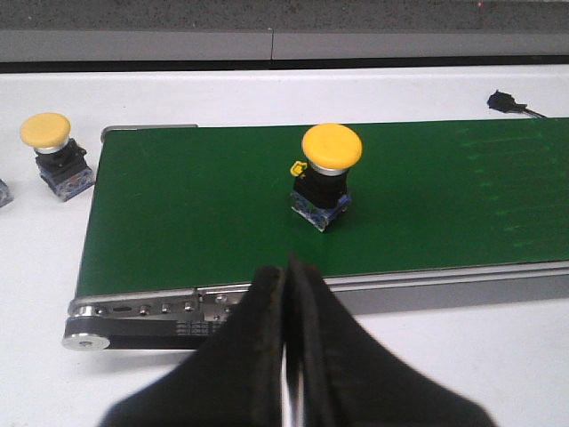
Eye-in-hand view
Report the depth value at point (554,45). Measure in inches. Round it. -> 23 inches
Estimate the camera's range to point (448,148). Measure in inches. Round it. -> 15 inches
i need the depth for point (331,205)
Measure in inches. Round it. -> 12 inches
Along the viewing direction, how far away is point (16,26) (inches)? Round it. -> 18 inches
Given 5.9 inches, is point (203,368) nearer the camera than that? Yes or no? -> yes
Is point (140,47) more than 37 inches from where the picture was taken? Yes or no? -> no
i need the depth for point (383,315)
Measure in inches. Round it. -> 14 inches
